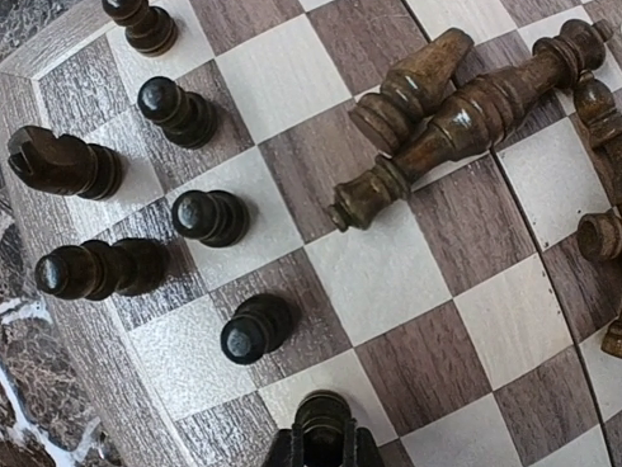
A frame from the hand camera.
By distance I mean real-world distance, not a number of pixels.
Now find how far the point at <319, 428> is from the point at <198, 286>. about 0.052 metres
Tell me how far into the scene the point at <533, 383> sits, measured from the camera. about 0.110 metres
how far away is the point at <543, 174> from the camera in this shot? about 0.111 metres
